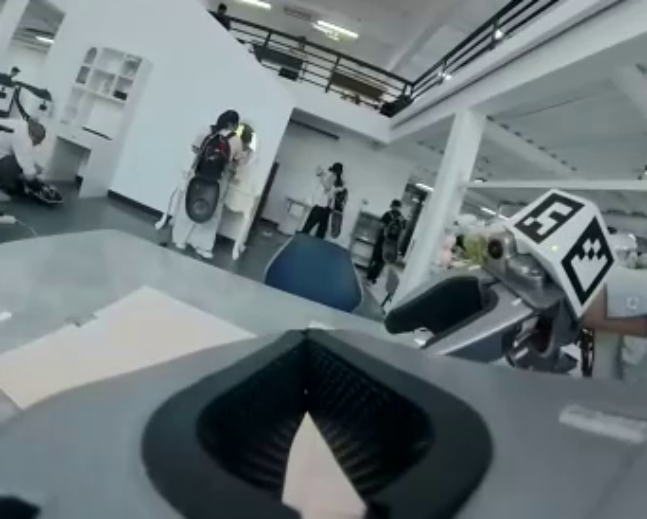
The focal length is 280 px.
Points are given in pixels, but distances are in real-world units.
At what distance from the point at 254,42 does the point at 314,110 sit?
1903 mm

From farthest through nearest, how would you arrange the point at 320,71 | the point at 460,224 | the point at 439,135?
the point at 320,71 → the point at 439,135 → the point at 460,224

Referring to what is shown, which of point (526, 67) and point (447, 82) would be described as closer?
point (526, 67)

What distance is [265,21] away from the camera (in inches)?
244.57

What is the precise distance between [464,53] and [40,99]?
5.910 metres

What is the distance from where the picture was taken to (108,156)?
9.040ft

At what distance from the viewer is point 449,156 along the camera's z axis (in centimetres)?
267.7

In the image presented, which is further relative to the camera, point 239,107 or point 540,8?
point 239,107

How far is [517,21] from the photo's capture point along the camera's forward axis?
7.078ft

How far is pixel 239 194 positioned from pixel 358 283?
2251 mm

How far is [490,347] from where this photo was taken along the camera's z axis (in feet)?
0.685

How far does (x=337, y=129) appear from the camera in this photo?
16.429ft

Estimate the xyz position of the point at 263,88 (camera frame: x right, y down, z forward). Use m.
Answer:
(-0.739, -2.140, 3.105)

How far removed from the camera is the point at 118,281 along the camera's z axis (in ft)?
1.435

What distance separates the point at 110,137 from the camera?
9.084ft

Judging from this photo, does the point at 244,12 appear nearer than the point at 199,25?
No

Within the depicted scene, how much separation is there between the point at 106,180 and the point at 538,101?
500.8 cm

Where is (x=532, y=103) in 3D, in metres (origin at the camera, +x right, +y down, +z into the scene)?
(2.177, -1.453, 2.284)

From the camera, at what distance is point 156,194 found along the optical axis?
127.00 inches

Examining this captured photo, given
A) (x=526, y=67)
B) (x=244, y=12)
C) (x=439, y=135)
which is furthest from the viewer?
(x=244, y=12)

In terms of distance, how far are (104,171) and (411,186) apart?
210.27 inches

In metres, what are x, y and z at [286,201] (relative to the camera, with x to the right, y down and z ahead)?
(-0.697, -1.087, 5.310)

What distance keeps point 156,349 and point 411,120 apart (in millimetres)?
4545
